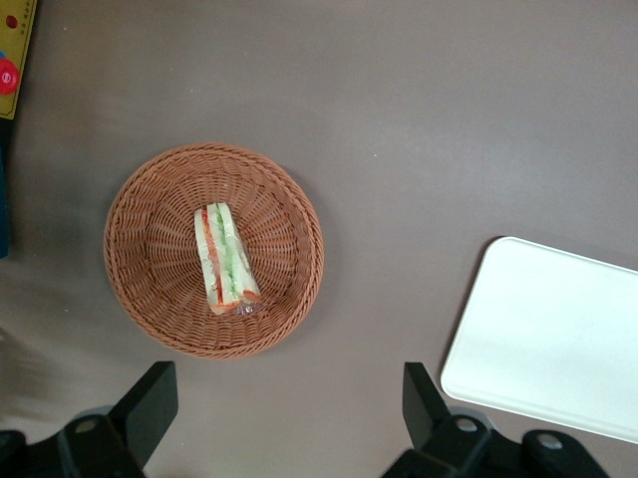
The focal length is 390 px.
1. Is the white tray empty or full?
Empty
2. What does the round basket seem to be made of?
Woven wicker
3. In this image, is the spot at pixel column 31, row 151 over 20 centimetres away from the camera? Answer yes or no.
yes
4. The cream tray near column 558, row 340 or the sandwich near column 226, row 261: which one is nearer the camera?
the sandwich
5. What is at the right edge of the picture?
It is a white rectangular tray with rounded corners.
